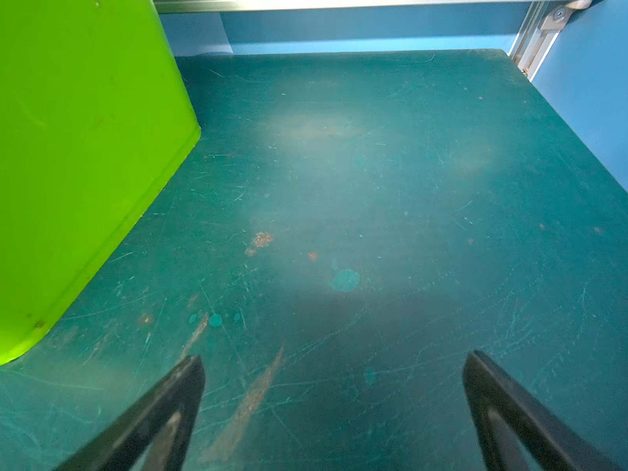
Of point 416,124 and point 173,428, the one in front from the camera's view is point 173,428.
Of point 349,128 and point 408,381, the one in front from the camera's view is point 408,381.
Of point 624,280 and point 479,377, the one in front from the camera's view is point 479,377.
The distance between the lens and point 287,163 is 10 inches.
